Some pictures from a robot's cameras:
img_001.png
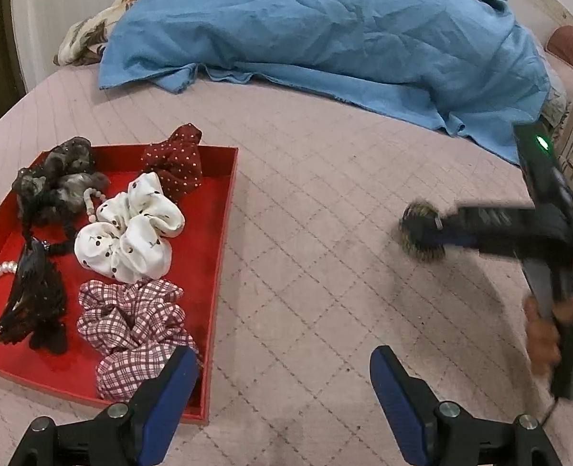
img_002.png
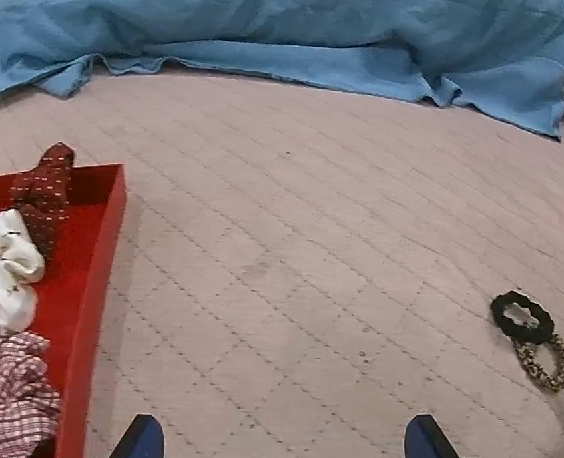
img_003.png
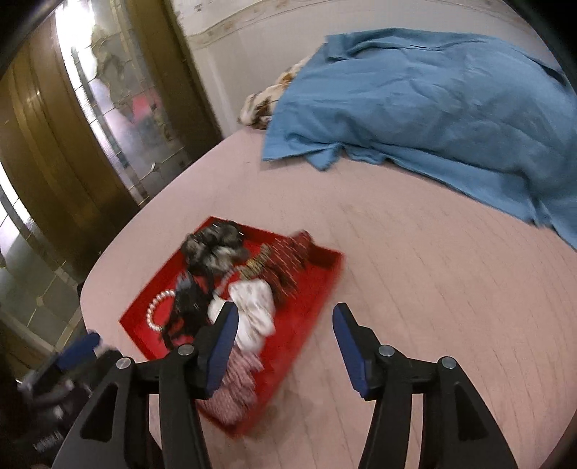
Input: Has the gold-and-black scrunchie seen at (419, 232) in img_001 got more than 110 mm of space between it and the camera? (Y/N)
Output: Y
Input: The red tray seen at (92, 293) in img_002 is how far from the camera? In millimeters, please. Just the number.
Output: 218
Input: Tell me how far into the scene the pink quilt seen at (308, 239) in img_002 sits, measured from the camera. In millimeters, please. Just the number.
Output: 310
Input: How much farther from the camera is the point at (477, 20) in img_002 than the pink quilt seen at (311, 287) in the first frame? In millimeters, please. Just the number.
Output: 310
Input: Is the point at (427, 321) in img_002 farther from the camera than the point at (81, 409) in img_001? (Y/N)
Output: Y
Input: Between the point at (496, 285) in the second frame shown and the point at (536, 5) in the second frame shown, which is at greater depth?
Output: point at (536, 5) in the second frame shown
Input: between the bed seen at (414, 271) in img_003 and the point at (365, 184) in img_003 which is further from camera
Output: point at (365, 184) in img_003
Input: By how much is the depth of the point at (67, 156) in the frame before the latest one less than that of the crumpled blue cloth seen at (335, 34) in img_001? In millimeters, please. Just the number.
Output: 183
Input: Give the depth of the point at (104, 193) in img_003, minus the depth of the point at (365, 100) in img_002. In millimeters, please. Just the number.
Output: 154
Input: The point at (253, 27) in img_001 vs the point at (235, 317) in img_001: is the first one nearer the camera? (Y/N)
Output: N
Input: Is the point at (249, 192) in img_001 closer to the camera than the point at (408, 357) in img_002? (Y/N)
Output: N
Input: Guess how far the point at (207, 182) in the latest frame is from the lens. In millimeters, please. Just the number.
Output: 543
